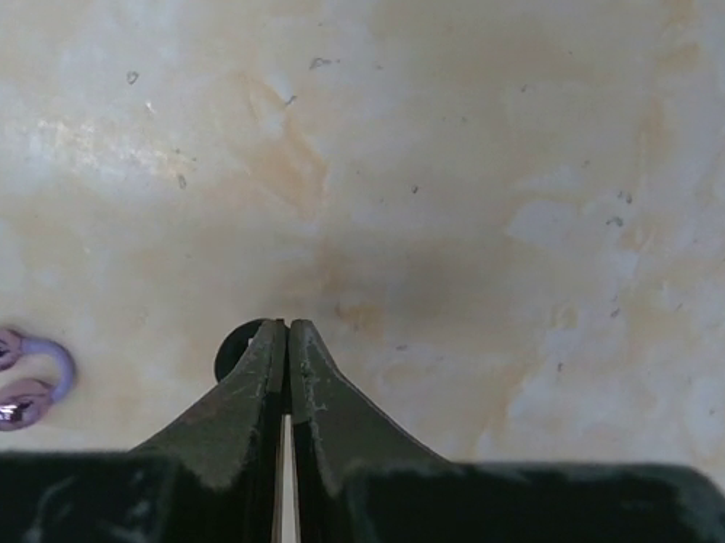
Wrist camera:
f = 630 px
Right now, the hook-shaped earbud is 3.4 in from the gripper tips.
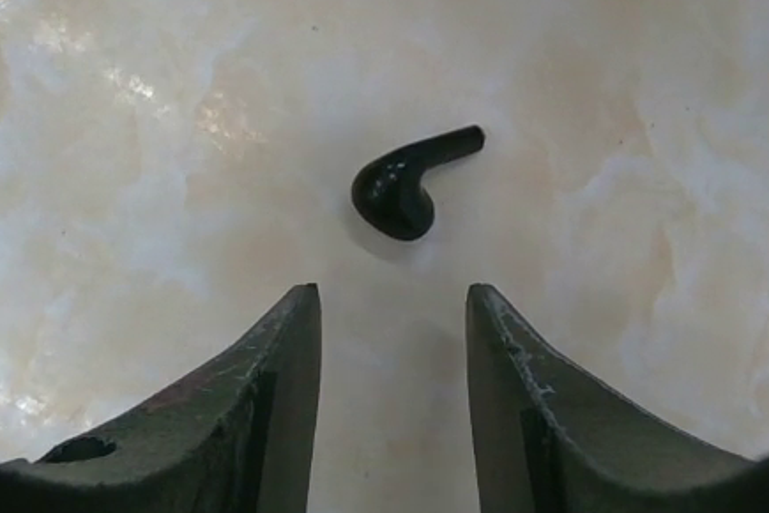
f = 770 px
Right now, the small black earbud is 0.9 in from the gripper tips.
